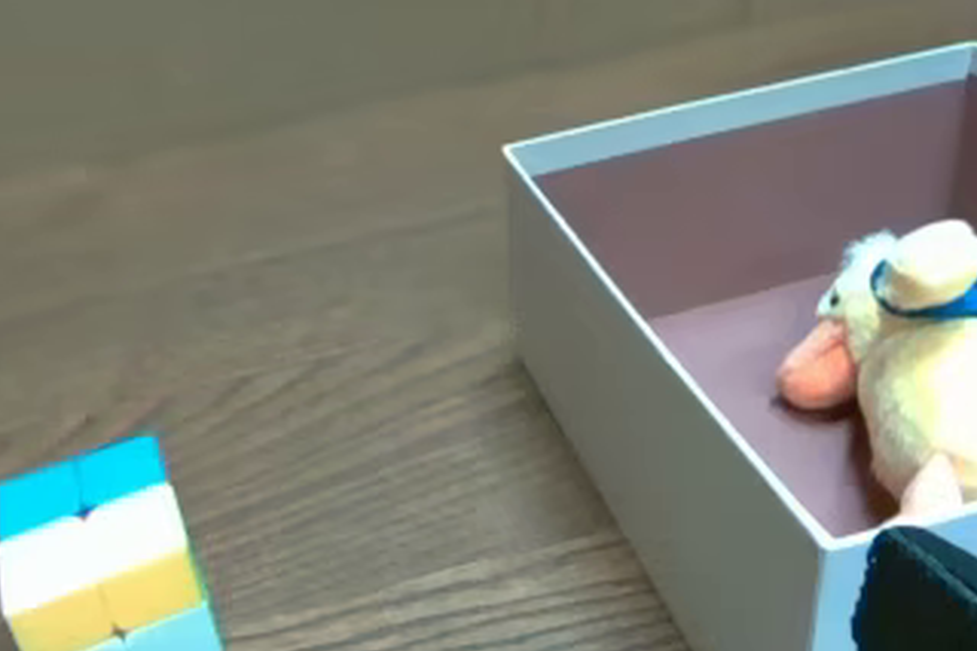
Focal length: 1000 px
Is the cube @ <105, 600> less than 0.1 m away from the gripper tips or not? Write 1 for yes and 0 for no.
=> 0
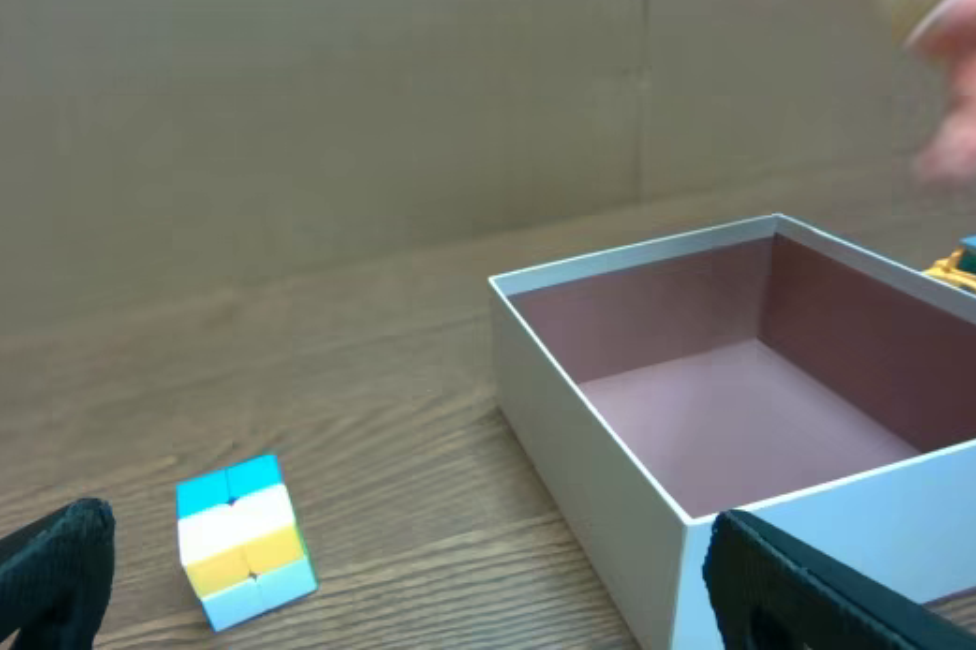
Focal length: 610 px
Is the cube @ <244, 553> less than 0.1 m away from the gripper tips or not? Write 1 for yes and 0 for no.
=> 0
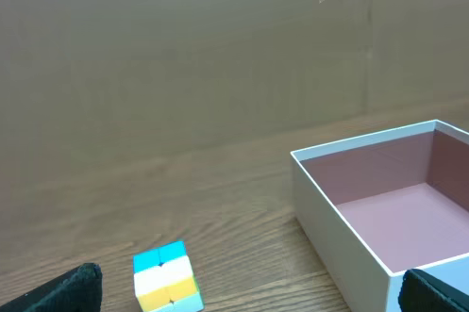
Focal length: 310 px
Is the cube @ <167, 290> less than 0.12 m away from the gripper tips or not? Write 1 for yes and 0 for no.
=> 0
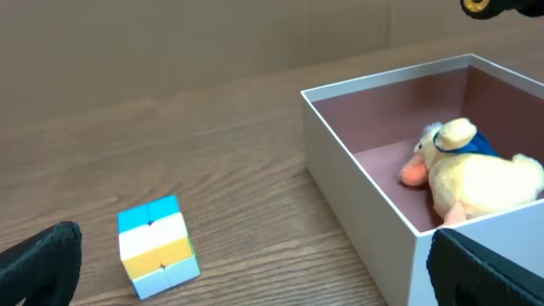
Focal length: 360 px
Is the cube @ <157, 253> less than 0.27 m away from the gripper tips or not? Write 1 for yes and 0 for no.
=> 1
